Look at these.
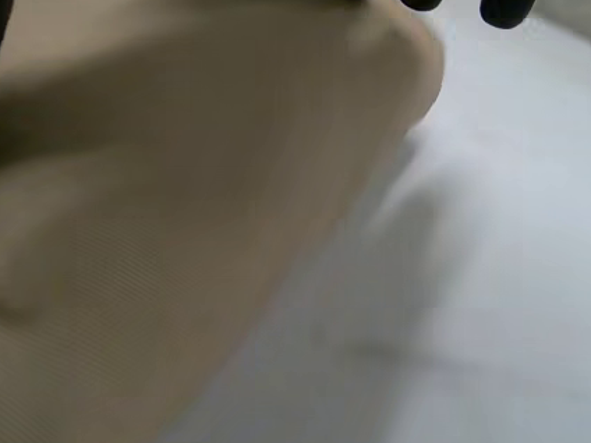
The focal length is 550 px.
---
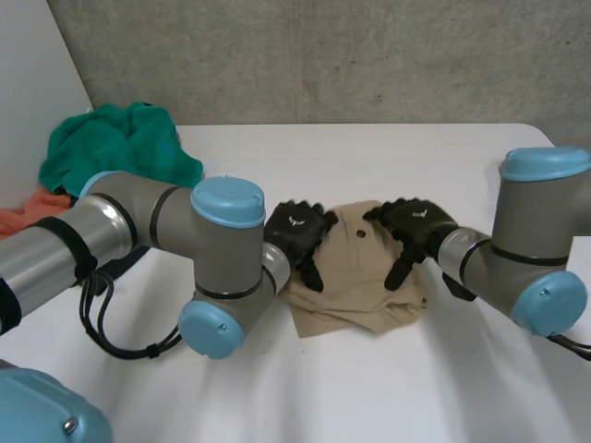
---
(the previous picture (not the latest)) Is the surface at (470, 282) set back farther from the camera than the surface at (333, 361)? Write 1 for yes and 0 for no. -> 1
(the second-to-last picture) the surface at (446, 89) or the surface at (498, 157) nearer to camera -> surface at (498, 157)
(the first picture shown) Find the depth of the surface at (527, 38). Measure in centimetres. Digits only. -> 47.1
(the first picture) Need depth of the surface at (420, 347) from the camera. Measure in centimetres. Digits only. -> 16.0
